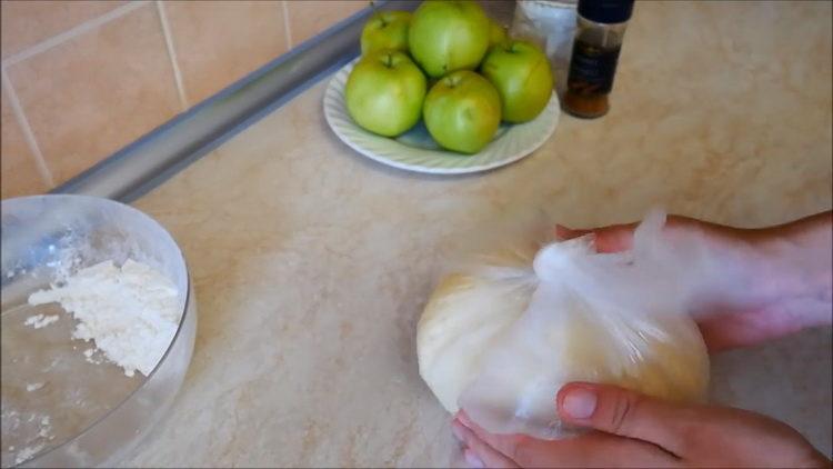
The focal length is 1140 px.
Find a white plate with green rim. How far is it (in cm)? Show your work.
Position in the image: (427, 148)
Opposite edges: (331, 128), (540, 146)
Span in pixels = sqrt((540 - 331)^2 + (146 - 128)^2) = 210 px
Actual span: about 18.0 cm
Distance from the camera = focal length * actual span / span in pixels = 1140 * 18.0 / 210 = 97.7 cm
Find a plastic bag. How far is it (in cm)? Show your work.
Position in the image: (564, 330)
Opposite edges: (420, 363), (700, 286)
Span in pixels = sqrt((700 - 420)^2 + (363 - 286)^2) = 290 px
Actual span: about 19.3 cm
Distance from the camera = focal length * actual span / span in pixels = 1140 * 19.3 / 290 = 75.9 cm
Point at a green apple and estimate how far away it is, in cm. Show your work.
Position in the image: (385, 92)
Opposite edges: (383, 135), (388, 50)
Span in pixels = sqrt((388 - 383)^2 + (135 - 50)^2) = 85 px
Actual span: about 7.1 cm
Distance from the camera = focal length * actual span / span in pixels = 1140 * 7.1 / 85 = 95.2 cm
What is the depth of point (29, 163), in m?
0.867
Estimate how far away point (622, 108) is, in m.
1.071
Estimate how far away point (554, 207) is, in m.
0.951
